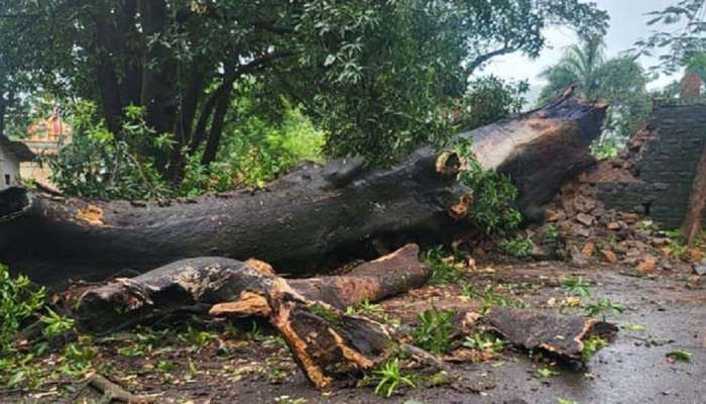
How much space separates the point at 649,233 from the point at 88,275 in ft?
22.6

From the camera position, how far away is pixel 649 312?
4281 millimetres

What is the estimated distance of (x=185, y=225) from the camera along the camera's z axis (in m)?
4.58

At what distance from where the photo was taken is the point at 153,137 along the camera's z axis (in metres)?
6.05

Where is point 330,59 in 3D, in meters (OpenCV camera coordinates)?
(-0.17, -1.09, 4.48)

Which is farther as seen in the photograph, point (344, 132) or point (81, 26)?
point (81, 26)

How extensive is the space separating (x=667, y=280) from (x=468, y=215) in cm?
216

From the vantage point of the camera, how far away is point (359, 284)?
444 centimetres

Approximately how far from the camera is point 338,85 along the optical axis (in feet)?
15.6

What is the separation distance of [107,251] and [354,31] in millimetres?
2501

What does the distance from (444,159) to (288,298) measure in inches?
139

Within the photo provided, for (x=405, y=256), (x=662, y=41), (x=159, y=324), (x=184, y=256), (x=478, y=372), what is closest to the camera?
(x=478, y=372)

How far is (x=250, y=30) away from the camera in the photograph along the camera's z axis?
255 inches

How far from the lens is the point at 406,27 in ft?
15.8

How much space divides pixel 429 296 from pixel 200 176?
2539mm

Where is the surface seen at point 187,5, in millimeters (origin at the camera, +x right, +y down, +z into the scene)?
(-1980, -2341, 7008)

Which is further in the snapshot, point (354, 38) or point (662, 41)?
point (662, 41)

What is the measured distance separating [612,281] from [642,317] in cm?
201

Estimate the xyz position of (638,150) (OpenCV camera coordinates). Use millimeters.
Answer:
(4177, -744, 8578)

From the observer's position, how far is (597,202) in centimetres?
836

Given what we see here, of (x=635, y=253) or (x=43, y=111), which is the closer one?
(x=43, y=111)

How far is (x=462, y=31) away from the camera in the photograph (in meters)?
7.06

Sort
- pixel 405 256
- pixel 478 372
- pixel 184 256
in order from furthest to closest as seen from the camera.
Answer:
pixel 405 256
pixel 184 256
pixel 478 372
